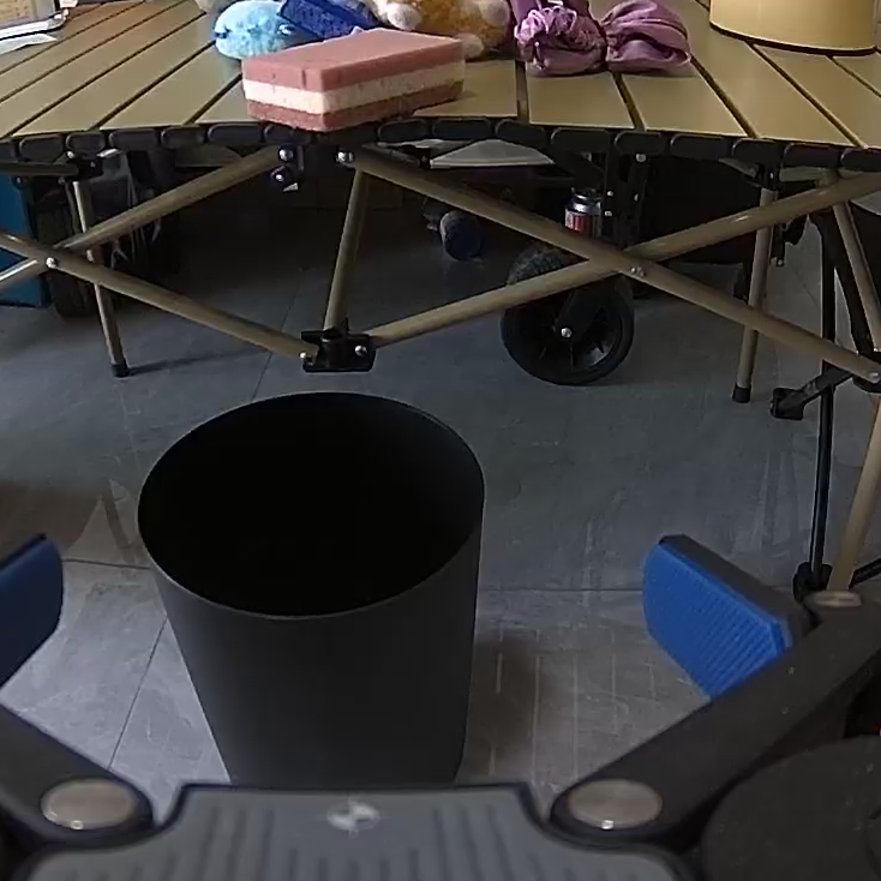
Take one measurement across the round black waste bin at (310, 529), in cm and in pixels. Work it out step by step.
Actual size ≈ 18.1 cm
Opposite edges: (161, 591), (475, 591)
Size in pixels = 475 - 161 = 314 px
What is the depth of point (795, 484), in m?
0.90
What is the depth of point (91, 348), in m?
1.26
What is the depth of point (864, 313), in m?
0.59
